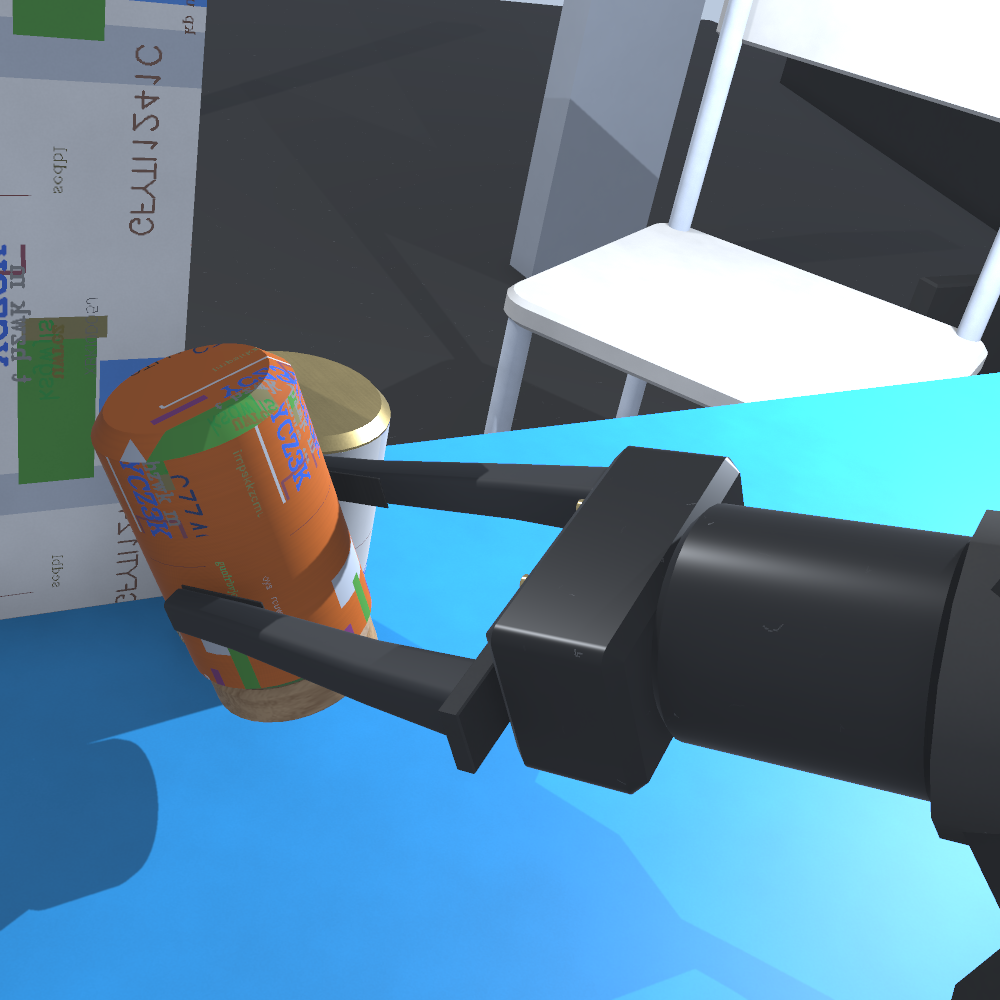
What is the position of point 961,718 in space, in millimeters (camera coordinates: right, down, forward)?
(96, 45, 258)

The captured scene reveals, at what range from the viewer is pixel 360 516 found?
0.464 meters

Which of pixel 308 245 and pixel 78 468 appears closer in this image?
pixel 78 468

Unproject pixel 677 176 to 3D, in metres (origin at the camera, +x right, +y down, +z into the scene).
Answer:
(0.501, -0.913, 3.502)

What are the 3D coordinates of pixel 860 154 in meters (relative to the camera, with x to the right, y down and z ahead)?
(1.210, -1.160, 4.166)

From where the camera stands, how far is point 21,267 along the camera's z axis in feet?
1.358

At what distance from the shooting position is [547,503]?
1.250 ft

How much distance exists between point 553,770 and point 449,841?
0.126 metres

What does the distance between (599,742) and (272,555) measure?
0.124 m

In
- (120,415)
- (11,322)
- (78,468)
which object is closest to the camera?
(120,415)

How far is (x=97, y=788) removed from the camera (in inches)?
16.67

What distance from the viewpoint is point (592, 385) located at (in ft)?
7.294

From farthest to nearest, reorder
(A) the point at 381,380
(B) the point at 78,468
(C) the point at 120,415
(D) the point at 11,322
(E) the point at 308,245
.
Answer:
(E) the point at 308,245 > (A) the point at 381,380 > (B) the point at 78,468 > (D) the point at 11,322 > (C) the point at 120,415

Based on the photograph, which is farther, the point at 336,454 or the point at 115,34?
the point at 336,454

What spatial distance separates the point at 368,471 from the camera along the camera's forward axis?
412 mm

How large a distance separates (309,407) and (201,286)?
190.8 cm

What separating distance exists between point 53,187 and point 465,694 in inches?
8.88

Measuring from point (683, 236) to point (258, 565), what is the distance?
4.153 ft

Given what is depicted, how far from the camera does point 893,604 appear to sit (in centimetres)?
27.5

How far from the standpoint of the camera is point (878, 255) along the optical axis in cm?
322.7

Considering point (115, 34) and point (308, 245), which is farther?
point (308, 245)

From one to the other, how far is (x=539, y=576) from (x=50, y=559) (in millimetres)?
247

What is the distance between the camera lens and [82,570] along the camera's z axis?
0.491 meters
